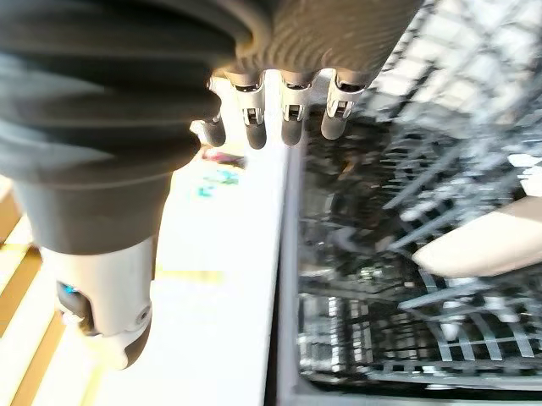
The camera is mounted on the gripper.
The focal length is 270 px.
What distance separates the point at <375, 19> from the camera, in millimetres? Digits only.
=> 69
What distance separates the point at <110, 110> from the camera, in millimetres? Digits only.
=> 51
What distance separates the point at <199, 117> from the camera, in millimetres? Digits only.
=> 66
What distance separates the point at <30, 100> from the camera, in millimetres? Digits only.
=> 47
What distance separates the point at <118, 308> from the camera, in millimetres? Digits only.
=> 84
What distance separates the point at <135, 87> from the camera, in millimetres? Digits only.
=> 51
